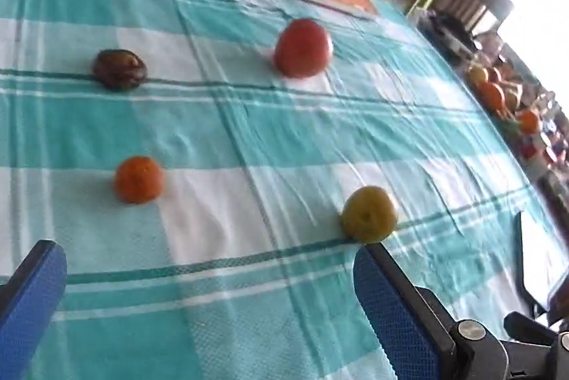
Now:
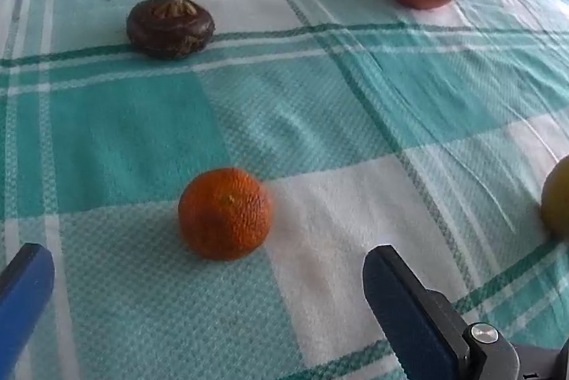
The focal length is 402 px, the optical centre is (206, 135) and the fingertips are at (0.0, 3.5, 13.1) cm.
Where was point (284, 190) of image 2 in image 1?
[172, 175]
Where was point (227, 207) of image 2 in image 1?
[142, 175]
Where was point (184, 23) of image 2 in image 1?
[129, 70]
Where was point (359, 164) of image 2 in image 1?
[218, 169]
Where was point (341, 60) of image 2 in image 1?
[221, 106]
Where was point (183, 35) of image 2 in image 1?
[128, 78]
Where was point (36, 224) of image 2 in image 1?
[36, 172]
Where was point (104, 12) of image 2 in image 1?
[77, 49]
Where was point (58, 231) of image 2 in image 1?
[49, 177]
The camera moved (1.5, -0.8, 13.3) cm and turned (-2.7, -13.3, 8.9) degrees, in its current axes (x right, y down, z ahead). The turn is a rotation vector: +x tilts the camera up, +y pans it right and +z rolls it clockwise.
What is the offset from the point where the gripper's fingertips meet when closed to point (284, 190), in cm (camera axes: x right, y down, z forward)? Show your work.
In image 1: (172, 175)
Lens distortion: small
Corrected for the turn = (172, 175) rotated by (2.7, 13.3, -8.9) degrees = (271, 154)
Parallax in y = 154 - 190 = -36 px
Pixels from centre = 154 - 135 = 19 px
Depth = (focal length * move down - pixels from centre * move ahead) / parallax = (402 * (-0.8) - 19 * 13.3) / (-36) = (-321.6 - 252.7) / (-36) = -574.3 / (-36) = 16.0 cm
Right of the camera = (x - centre x) * depth / focal length = (284 - 206) * 16.0 / 402 = 3.1 cm
Down from the camera = (y - centre y) * depth / focal length = (190 - 135) * 16.0 / 402 = 2.2 cm
Offset = (right, down, depth) - fingertips = (3.1, 2.2, 16.0) - (0.0, 3.5, 13.1) = (3.1, -1.3, 2.9) cm
Between the fingers? no
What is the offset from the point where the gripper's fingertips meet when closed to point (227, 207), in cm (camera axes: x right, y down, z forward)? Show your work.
In image 1: (142, 175)
Lens distortion: small
Corrected for the turn = (142, 175) rotated by (2.7, 13.3, -8.9) degrees = (241, 158)
Parallax in y = 158 - 207 = -49 px
Pixels from centre = 158 - 135 = 23 px
Depth = (focal length * move down - pixels from centre * move ahead) / parallax = (402 * (-0.8) - 23 * 13.3) / (-49) = (-321.6 - 305.9) / (-49) = -627.5 / (-49) = 12.8 cm
Right of the camera = (x - centre x) * depth / focal length = (227 - 206) * 12.8 / 402 = 0.7 cm
Down from the camera = (y - centre y) * depth / focal length = (207 - 135) * 12.8 / 402 = 2.3 cm
Offset = (right, down, depth) - fingertips = (0.7, 2.3, 12.8) - (0.0, 3.5, 13.1) = (0.7, -1.2, -0.3) cm
Between the fingers? maybe
